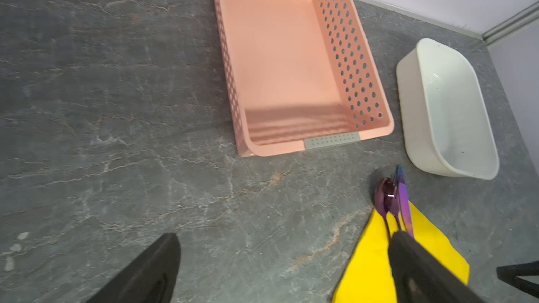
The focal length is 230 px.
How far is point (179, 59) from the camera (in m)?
0.317
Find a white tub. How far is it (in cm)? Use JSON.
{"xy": [450, 143], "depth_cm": 46.7}
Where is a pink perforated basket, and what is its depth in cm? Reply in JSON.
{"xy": [308, 97], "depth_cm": 37.1}
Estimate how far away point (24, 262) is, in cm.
20.5
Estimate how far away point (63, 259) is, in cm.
21.5
